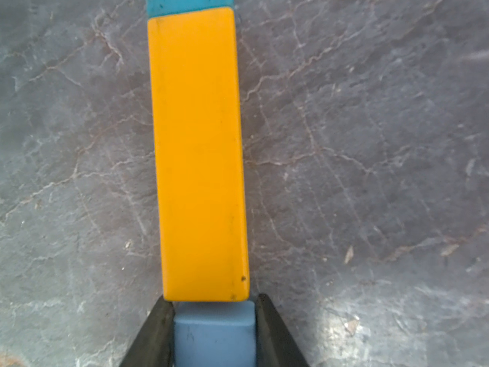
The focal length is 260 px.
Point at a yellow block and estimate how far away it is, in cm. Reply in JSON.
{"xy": [193, 51], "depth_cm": 8.4}
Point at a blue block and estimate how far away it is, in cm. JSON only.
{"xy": [213, 327], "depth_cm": 8.3}
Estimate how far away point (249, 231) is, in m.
0.098
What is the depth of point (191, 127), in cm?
8.5
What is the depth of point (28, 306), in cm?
11.2
